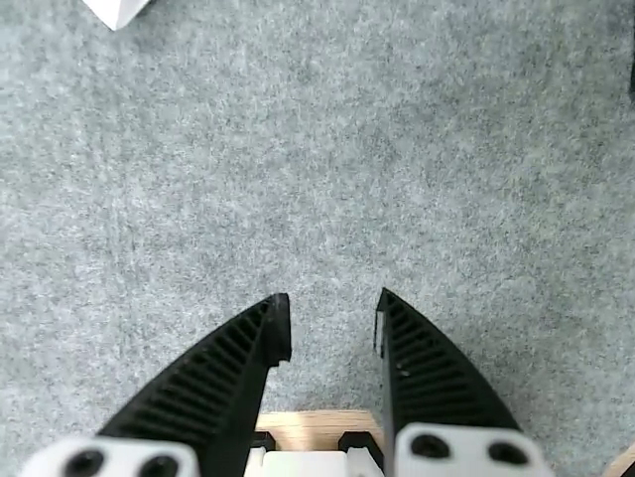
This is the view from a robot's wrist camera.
What's the camera depth reading for pixel (333, 257)? In meters, please. Return JSON.
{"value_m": 0.218}

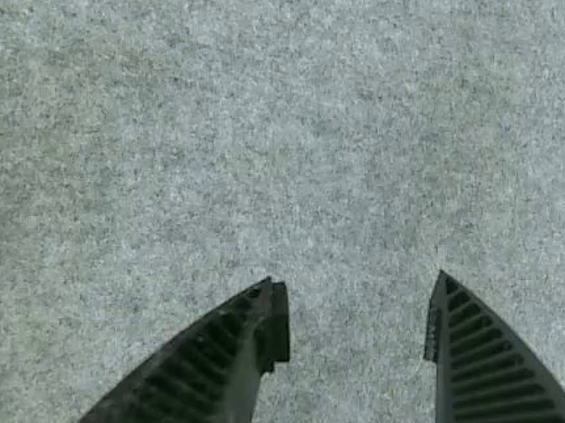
What's the camera depth reading for pixel (118, 160)? In meters, please. Return JSON.
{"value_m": 0.264}

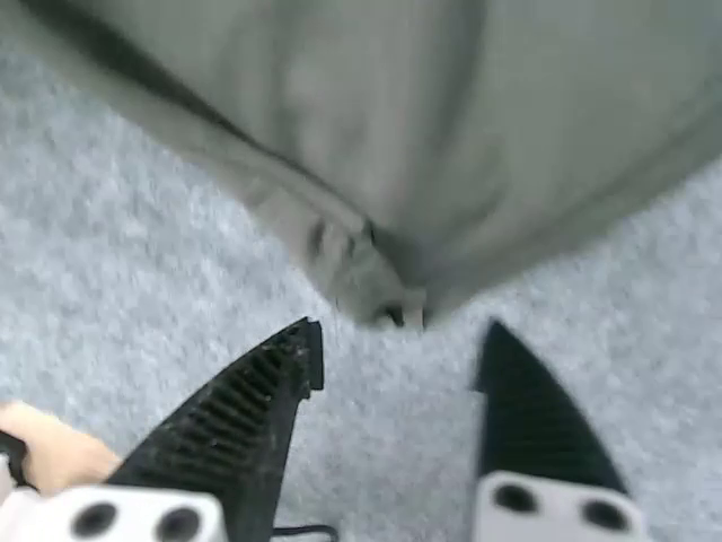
What's the camera depth reading for pixel (80, 480)? In meters, please. Return JSON.
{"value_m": 0.234}

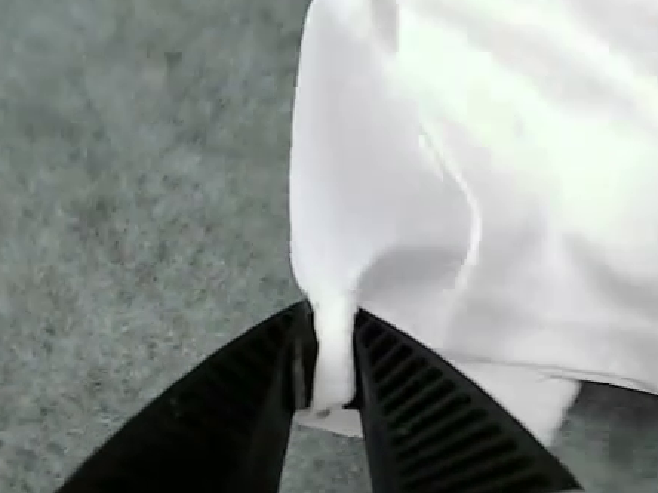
What's the camera depth reading for pixel (249, 218)? In meters, please. Return JSON.
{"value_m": 0.202}

